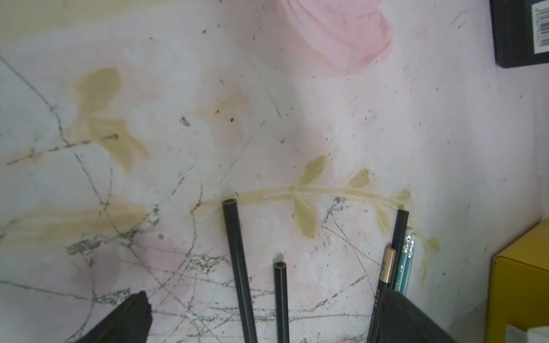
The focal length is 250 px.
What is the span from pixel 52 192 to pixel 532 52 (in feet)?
1.238

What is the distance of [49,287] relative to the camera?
0.091m

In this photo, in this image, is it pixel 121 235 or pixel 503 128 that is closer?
pixel 121 235

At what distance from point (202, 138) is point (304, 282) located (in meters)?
0.107

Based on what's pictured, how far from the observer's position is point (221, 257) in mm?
128

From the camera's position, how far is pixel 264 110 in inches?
5.18

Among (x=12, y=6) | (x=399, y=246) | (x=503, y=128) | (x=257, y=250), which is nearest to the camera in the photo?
(x=12, y=6)

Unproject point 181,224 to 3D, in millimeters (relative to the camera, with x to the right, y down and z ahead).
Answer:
(-44, 23, 115)

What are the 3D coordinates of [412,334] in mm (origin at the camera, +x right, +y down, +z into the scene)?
(43, 48, 80)

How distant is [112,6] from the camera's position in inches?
3.62

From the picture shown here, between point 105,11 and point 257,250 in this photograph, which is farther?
point 257,250

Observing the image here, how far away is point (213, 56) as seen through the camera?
114 millimetres

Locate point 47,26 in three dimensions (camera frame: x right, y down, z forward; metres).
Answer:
(-0.080, -0.048, 0.083)

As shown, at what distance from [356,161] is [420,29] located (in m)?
0.114

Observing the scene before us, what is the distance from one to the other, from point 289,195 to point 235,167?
3.9 cm

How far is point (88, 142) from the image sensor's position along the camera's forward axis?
3.65 inches

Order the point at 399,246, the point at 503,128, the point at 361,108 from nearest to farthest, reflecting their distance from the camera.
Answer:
the point at 361,108 → the point at 399,246 → the point at 503,128

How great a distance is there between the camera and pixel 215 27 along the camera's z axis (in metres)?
0.113

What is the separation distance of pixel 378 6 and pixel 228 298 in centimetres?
19.7

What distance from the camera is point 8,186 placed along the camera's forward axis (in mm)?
82

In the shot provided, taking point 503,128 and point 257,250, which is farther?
point 503,128

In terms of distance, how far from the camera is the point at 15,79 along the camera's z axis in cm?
8.0

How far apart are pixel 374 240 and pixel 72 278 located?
0.186 meters
